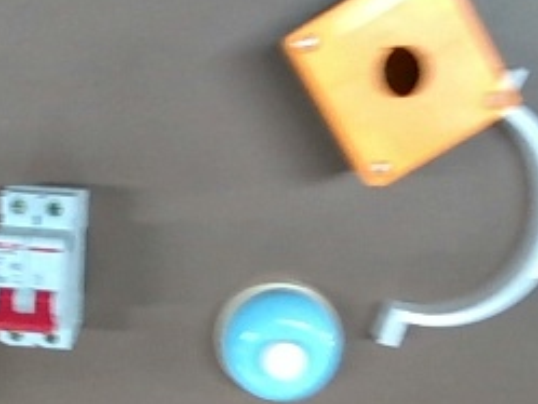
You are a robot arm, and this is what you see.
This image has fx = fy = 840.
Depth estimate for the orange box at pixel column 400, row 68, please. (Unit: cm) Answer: 36.8
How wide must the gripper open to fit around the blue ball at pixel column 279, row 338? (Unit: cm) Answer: 6.4
